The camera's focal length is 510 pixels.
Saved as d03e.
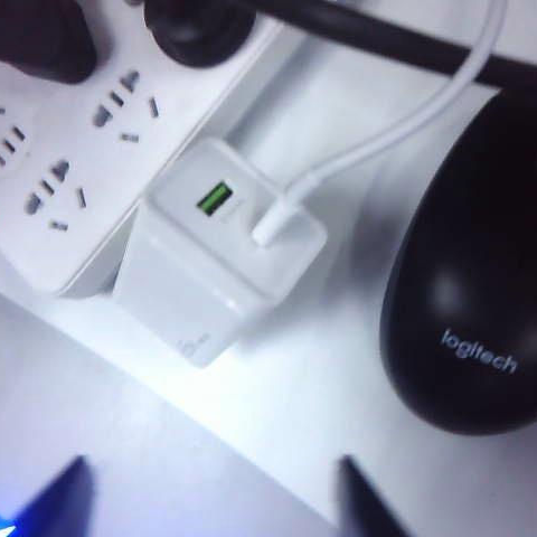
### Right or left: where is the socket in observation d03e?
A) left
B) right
A) left

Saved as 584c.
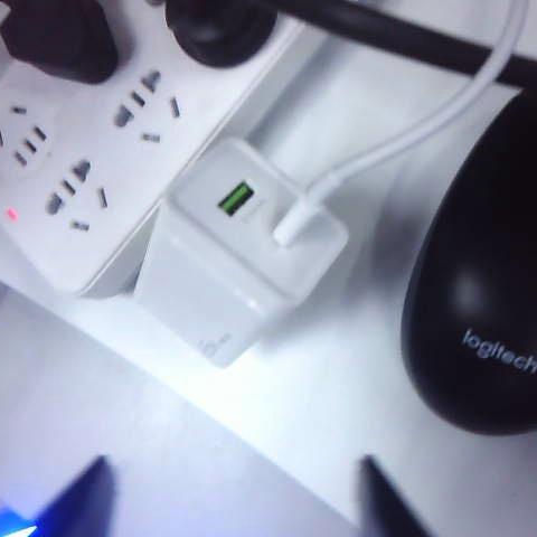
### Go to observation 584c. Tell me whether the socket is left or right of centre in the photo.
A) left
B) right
A) left

